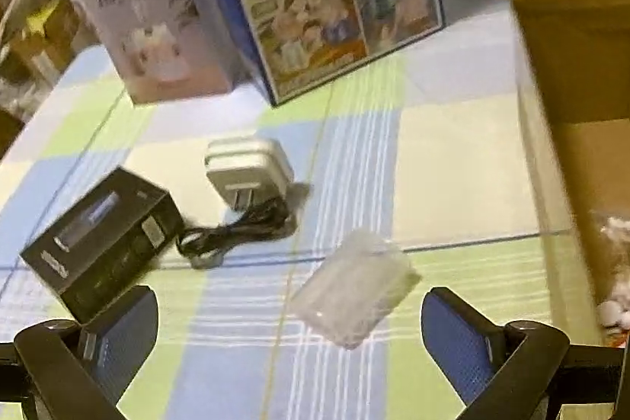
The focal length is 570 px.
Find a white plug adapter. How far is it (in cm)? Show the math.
Location: (251, 168)
Edges: (211, 181), (286, 157)
Apparent size = √((286 − 211)² + (181 − 157)²) = 79 px
True size ≈ 6.5 cm
Distance = focal length × true size ÷ apparent size = 570 × 6.5 ÷ 79 = 46.9 cm
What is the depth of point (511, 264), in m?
0.37
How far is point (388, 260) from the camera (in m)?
0.41
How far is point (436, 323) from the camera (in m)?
0.12
